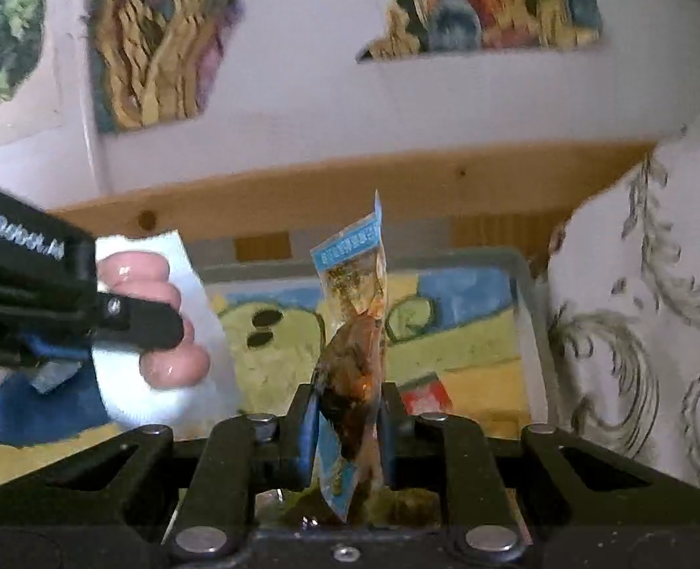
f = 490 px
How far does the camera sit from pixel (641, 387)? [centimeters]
around 20.6 centimeters
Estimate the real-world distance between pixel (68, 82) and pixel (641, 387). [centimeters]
around 59.0 centimeters
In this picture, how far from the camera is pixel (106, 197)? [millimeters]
around 439 millimeters
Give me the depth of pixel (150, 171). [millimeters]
around 481 millimeters
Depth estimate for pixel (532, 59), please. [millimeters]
around 402 millimeters
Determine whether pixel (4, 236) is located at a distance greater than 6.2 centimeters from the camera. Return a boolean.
true
